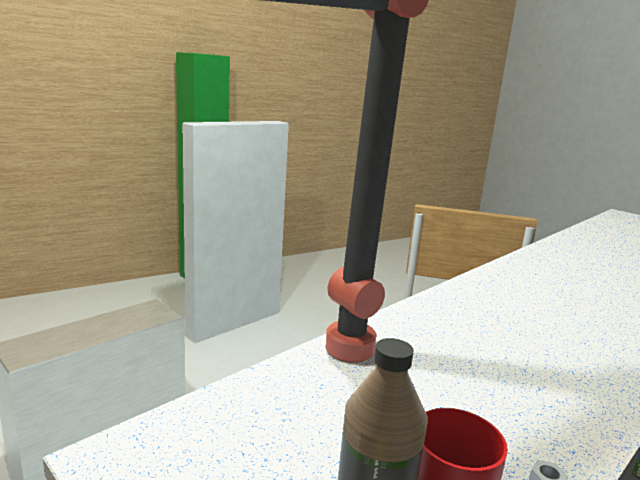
In this image, the depth of the bottle located at x=384, y=420 is roughly 0.4 m.
The camera sees the mug located at x=461, y=447 at a depth of 0.5 m.
Of the spot at x=98, y=343 and the spot at x=111, y=256, the one sitting further away is the spot at x=111, y=256.
From the lens, the spot at x=538, y=7 is about 4.0 m away.
The distance between the lens and the spot at x=161, y=200 is 3.0 m.
The camera's distance to the spot at x=177, y=133 comes out to 2.9 m.
The direct distance between the bottle located at x=384, y=420 and the spot at x=161, y=200 works out to 2.8 m.
